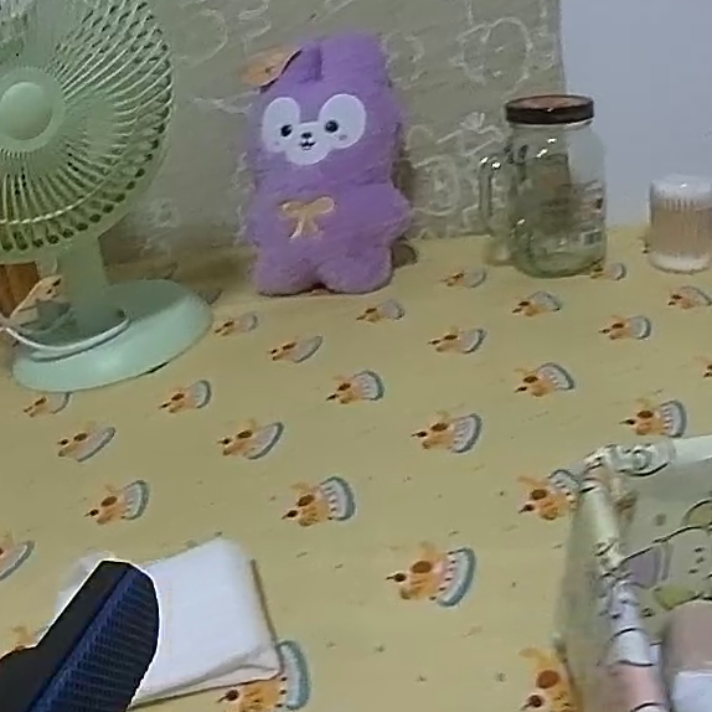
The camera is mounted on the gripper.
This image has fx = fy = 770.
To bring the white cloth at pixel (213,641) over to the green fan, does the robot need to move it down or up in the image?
up
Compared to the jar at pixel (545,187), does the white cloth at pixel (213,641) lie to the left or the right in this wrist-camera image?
left
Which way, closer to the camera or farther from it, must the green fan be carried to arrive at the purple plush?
farther
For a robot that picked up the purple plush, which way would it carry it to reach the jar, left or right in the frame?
right
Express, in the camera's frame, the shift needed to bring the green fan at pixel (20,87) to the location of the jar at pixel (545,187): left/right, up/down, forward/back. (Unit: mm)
right 332, down 25, forward 210
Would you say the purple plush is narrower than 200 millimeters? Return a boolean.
true
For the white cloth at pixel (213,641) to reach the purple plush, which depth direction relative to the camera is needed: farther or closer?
farther
